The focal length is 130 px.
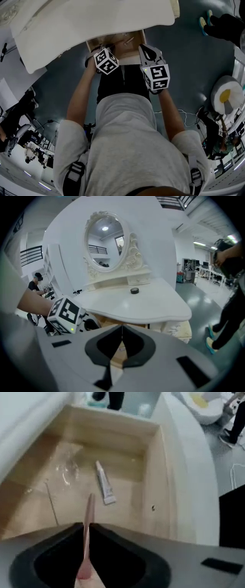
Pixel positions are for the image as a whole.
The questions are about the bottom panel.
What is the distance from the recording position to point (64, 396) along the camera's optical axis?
0.088 meters

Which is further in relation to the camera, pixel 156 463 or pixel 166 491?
pixel 156 463

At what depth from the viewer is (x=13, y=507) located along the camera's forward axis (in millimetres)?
158

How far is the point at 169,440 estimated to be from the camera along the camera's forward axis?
16.9 centimetres

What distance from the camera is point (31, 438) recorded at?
7.1 centimetres

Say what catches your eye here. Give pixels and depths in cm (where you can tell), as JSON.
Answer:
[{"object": "thin pink stick", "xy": [87, 534]}, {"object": "thin dark stick", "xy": [51, 501], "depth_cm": 18.2}, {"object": "small white tube", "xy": [105, 483], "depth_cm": 21.1}]

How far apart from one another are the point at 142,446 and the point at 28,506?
8.80 inches

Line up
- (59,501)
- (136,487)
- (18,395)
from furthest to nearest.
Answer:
(136,487), (59,501), (18,395)

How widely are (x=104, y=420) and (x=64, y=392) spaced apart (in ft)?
0.362

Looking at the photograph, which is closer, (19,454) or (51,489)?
(19,454)

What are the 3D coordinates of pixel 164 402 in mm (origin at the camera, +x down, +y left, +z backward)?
(-144, -82, -192)

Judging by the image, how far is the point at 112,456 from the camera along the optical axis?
0.786 ft

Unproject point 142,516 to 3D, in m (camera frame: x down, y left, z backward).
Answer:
(0.041, -0.031, -0.209)

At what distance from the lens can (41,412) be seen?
0.227 feet

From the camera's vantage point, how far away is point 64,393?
8.7 centimetres

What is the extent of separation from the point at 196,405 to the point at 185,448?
1.744 metres

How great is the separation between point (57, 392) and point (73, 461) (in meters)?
0.147

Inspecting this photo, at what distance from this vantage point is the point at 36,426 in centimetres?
7.0
